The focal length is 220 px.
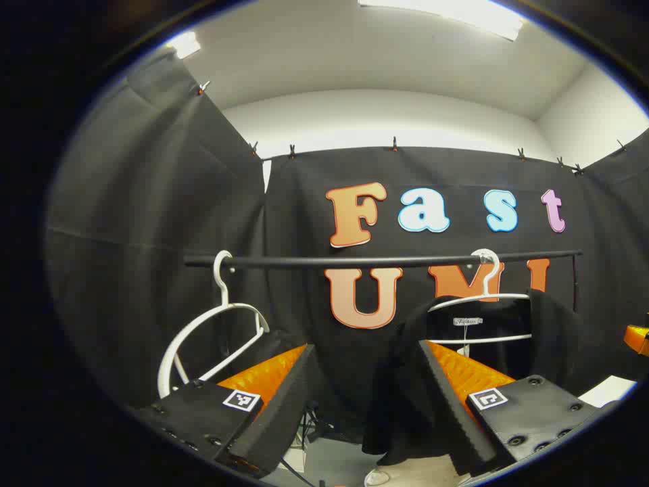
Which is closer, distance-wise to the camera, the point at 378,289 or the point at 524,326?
the point at 524,326

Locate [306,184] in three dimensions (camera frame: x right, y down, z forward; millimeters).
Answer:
(-104, -354, 1111)

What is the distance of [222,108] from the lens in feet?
7.146

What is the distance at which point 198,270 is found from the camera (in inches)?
23.82

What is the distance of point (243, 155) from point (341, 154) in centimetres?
54.5

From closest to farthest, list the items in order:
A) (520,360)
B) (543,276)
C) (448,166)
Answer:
(520,360) → (543,276) → (448,166)

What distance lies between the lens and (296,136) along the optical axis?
1751 mm

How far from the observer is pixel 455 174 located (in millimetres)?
919

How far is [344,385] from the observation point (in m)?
0.829

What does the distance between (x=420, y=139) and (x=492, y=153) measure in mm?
456

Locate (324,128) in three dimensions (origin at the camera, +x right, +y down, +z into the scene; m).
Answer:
(-0.055, -1.175, 1.706)

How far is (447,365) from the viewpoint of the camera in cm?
9.5

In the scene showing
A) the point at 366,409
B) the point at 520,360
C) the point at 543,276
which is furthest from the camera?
the point at 366,409

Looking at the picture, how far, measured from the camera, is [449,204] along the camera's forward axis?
0.879 meters

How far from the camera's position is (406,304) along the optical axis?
808 millimetres

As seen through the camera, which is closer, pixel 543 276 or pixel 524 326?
pixel 524 326

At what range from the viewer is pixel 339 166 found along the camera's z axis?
1110mm

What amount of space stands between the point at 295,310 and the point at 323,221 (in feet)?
1.589

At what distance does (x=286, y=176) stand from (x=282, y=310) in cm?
78.8

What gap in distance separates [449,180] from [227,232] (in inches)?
42.20

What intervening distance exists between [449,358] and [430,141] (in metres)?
1.349

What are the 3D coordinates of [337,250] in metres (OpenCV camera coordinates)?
(0.054, 0.036, 0.957)

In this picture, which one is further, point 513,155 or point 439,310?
point 513,155
